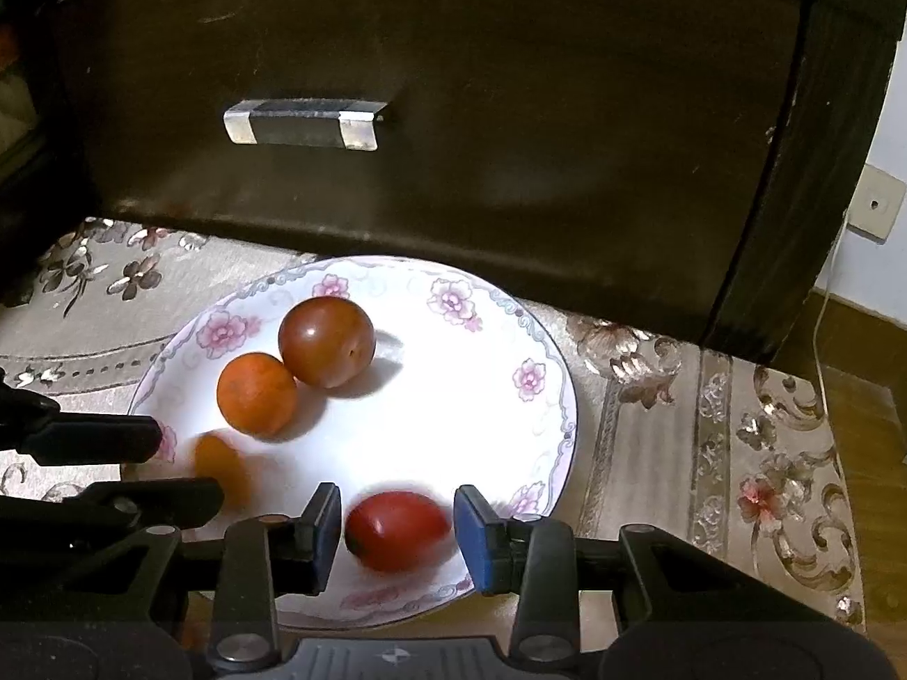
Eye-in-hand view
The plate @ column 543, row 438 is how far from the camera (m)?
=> about 0.184 metres
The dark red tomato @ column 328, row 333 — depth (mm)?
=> about 209 millimetres
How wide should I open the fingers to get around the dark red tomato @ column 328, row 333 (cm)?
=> about 4.1 centimetres
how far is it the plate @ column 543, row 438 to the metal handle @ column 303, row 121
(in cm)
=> about 18.4 centimetres
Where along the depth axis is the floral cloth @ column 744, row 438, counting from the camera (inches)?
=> about 8.0 inches
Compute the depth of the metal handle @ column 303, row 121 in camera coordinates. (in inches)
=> about 9.0 inches
